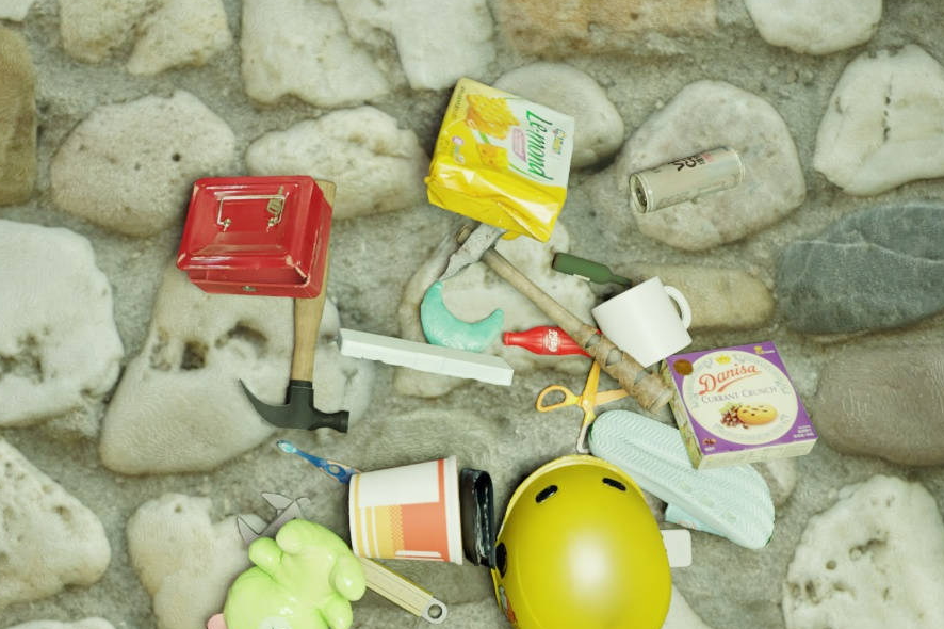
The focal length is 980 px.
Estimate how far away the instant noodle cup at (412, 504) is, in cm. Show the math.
Opposite edges: (347, 508), (460, 508)
Physical size parallel to the image plane ≈ 13.0 cm
Size in the image = 460 - 347 = 113 px
Distance from the camera = focal length × physical size / size in the image = 980 × 13.0 / 113 = 112.7 cm
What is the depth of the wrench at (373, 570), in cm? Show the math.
Opposite edges: (236, 517), (447, 608)
Physical size parallel to the image plane ≈ 27.4 cm
Size in the image = √((447 - 236)² + (608 - 517)²) = 230 px
Distance from the camera = focal length × physical size / size in the image = 980 × 27.4 / 230 = 116.7 cm
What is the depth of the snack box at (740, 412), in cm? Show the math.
Opposite edges: (674, 417), (800, 398)
Physical size parallel to the image plane ≈ 15.4 cm
Size in the image = √((800 - 674)² + (417 - 398)²) = 127 px
Distance from the camera = focal length × physical size / size in the image = 980 × 15.4 / 127 = 118.8 cm
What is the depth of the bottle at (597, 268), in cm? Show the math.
Opposite edges: (552, 259), (633, 284)
Physical size parallel to the image plane ≈ 10.6 cm
Size in the image = √((633 - 552)² + (284 - 259)²) = 85 px
Distance from the camera = focal length × physical size / size in the image = 980 × 10.6 / 85 = 122.2 cm
